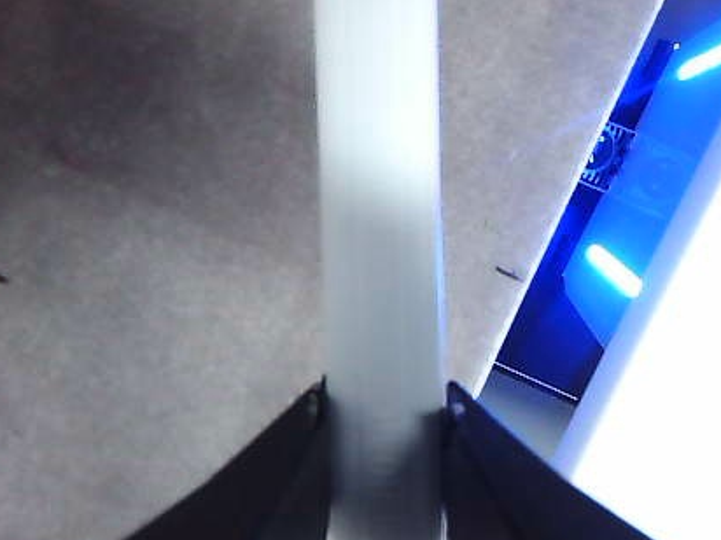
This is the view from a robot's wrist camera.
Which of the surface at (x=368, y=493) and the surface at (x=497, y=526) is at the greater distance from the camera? the surface at (x=368, y=493)
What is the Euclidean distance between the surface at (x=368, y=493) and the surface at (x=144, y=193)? around 6.2 inches
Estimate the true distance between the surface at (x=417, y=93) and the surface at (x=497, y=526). around 2.3 inches
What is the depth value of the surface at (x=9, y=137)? around 9.6 inches
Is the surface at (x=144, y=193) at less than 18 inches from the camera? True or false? true
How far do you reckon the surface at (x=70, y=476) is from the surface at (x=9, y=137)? around 4.3 inches
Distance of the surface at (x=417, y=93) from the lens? around 4.3 inches
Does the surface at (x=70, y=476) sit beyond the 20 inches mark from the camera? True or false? false
